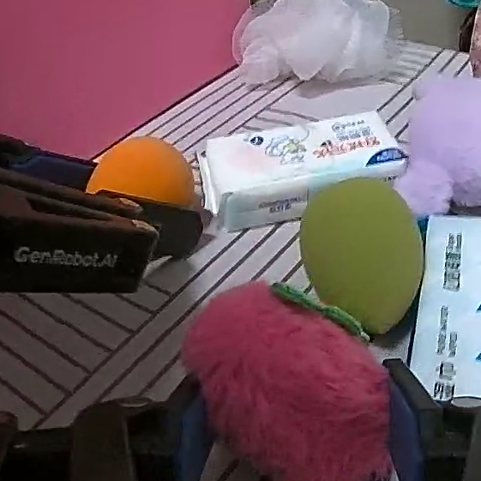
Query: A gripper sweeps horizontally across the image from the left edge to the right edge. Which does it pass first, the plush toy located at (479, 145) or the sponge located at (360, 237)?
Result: the sponge
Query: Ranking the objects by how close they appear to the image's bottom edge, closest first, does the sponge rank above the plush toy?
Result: yes
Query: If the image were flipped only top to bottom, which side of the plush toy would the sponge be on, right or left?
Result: left
